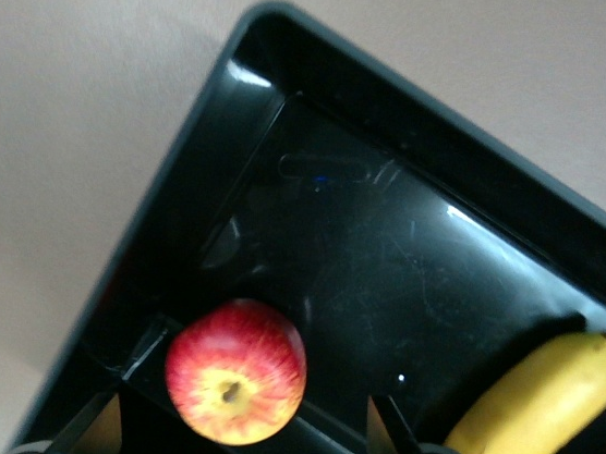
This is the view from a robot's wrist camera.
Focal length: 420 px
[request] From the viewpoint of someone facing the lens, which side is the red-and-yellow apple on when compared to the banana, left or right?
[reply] right
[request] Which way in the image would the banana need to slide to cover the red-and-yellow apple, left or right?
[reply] left
